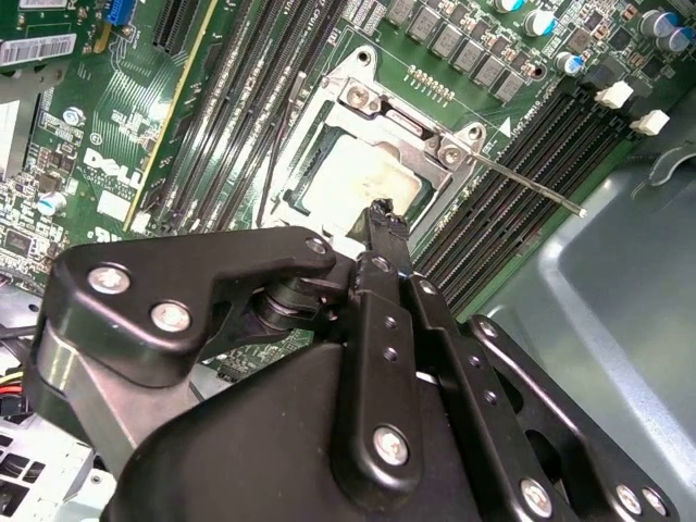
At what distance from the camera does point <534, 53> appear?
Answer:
16.6 cm.
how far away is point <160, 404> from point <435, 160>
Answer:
Close to 15.3 cm.
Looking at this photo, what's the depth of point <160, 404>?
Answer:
6.6 cm or so.
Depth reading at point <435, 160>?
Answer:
Roughly 18.7 cm.
